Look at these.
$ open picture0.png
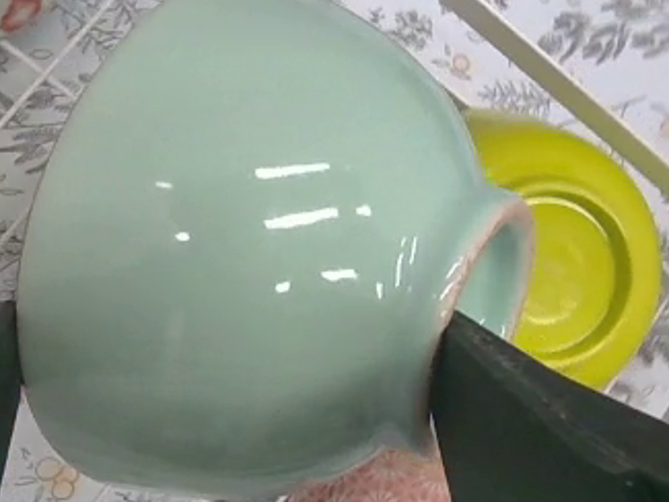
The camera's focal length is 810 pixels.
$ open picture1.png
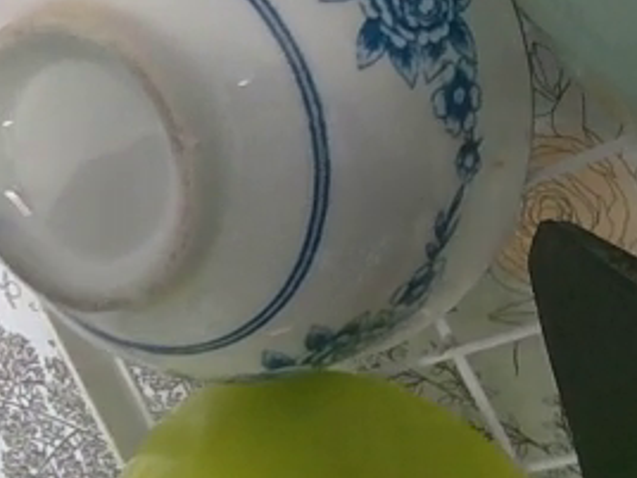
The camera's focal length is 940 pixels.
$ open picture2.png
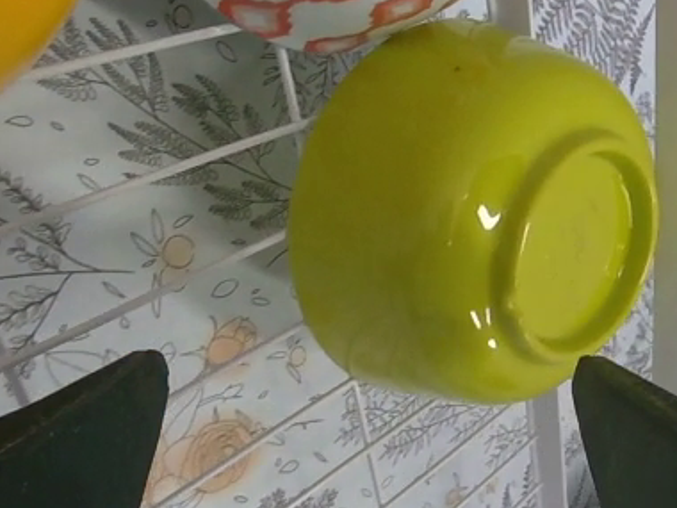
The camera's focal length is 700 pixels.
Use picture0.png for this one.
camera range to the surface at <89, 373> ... 5.3 inches
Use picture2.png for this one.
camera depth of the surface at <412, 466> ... 12.3 inches
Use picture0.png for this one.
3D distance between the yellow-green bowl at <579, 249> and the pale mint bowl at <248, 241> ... 6.2 inches
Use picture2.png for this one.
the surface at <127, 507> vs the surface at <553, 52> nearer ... the surface at <127, 507>
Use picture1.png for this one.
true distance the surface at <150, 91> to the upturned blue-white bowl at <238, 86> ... 0.5 inches
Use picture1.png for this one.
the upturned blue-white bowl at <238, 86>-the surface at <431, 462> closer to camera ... the upturned blue-white bowl at <238, 86>
